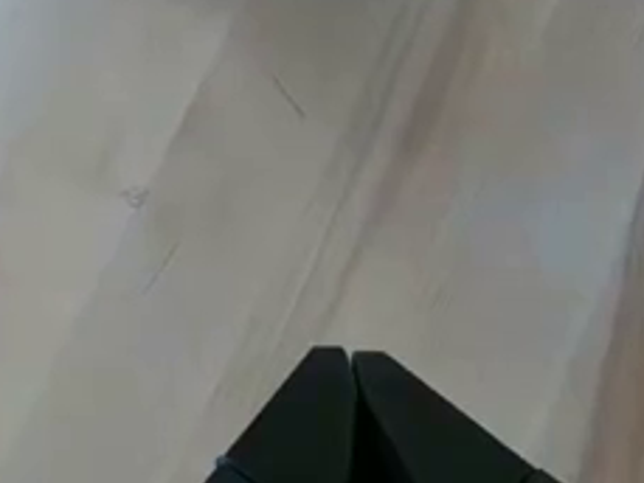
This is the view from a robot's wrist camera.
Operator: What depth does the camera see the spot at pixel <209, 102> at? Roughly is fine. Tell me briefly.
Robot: 281 mm, roughly.
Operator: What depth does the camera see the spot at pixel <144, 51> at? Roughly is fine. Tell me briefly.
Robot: 286 mm, roughly.
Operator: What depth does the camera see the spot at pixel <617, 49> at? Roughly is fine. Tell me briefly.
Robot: 283 mm, roughly.
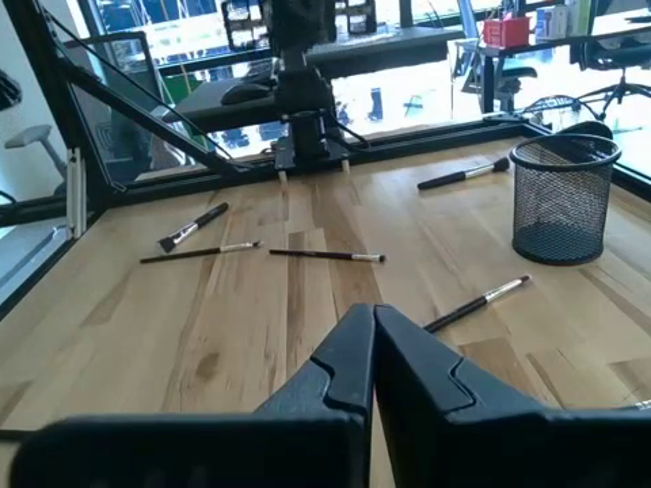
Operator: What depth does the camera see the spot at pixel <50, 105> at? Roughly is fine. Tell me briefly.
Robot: 664 mm, roughly.
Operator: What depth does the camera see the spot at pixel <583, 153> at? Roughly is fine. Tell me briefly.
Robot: 395 mm, roughly.
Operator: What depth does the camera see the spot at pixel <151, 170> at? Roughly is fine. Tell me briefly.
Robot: 837 mm, roughly.
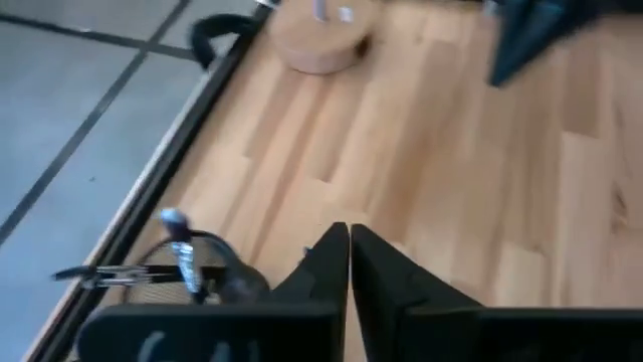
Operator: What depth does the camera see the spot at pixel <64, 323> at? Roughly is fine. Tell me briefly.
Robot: 306 mm, roughly.
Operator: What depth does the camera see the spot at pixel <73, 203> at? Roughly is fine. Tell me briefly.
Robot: 1416 mm, roughly.
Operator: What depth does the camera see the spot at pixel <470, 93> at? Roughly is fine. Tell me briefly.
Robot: 374 mm, roughly.
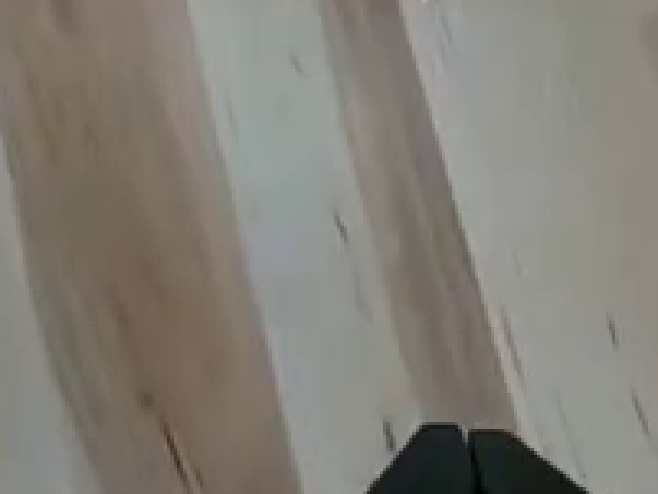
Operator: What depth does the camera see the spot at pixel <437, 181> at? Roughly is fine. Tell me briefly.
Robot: 218 mm, roughly.
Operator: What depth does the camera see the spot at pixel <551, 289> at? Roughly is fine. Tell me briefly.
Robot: 211 mm, roughly.
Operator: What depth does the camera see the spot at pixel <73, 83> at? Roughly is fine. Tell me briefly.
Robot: 227 mm, roughly.
